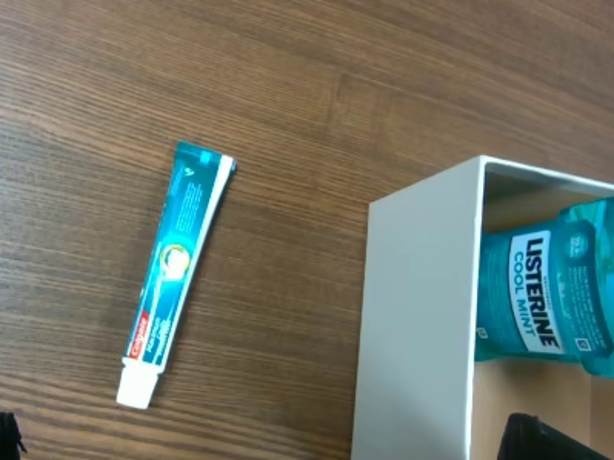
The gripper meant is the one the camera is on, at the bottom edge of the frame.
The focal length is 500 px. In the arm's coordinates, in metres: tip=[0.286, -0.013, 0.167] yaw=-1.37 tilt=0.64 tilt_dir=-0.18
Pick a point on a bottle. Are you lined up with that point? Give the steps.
Bottle: pixel (597, 291)
Going straight down, the gripper lands at: (168, 367)
Error right in the picture ≈ 0.156 m
Error up in the picture ≈ 0.037 m
Picture right, in the arm's axes = (cos(yaw), sin(yaw)) = (cos(-1.37), sin(-1.37)) = (0.199, -0.980)
Picture up, in the arm's axes = (-sin(yaw), cos(yaw)) = (0.980, 0.199)
Move = error right × picture right + error up × picture up = 0.156 × (0.199, -0.980) + 0.037 × (0.980, 0.199) = (0.067, -0.146) m
Target = tip + move = (0.286, -0.013) + (0.067, -0.146) = (0.353, -0.159) m
Distance to move = √(0.067² + (-0.146)²) = 0.161 m
Lined up (within 0.02 m)? 0.161 ≥ 0.02, so no
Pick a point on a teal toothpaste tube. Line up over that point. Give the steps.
Teal toothpaste tube: pixel (202, 166)
Going straight down, the gripper lands at: (168, 367)
Error right in the picture ≈ 0.013 m
Error up in the picture ≈ 0.110 m
Picture right, in the arm's axes = (cos(yaw), sin(yaw)) = (cos(-1.37), sin(-1.37)) = (0.199, -0.980)
Picture up, in the arm's axes = (-sin(yaw), cos(yaw)) = (0.980, 0.199)
Move = error right × picture right + error up × picture up = 0.013 × (0.199, -0.980) + 0.110 × (0.980, 0.199) = (0.110, 0.009) m
Target = tip + move = (0.286, -0.013) + (0.110, 0.009) = (0.396, -0.004) m
Distance to move = √(0.110² + 0.009²) = 0.110 m
Lined up to begin with (within 0.02 m)? 0.110 ≥ 0.02, so no
